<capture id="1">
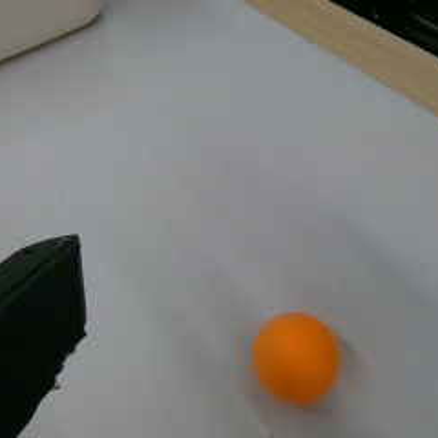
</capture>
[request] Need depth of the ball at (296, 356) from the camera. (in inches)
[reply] 6.4 inches
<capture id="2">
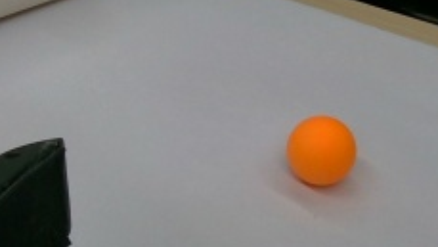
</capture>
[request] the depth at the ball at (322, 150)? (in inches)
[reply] 8.7 inches
